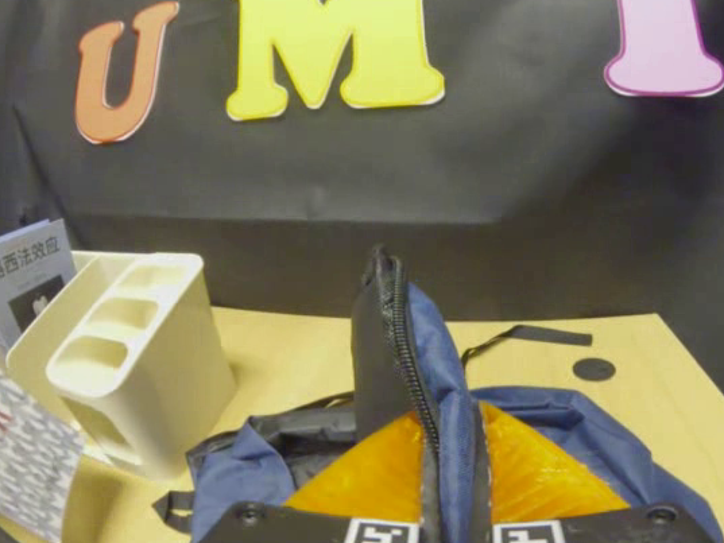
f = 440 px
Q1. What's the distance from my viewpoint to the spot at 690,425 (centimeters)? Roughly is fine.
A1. 34

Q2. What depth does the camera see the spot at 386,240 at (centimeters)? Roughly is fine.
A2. 61

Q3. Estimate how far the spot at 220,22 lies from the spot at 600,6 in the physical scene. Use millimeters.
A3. 606

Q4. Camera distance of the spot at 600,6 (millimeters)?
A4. 384

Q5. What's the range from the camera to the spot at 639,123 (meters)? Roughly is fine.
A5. 0.43

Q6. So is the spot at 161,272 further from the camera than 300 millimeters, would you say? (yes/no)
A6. yes

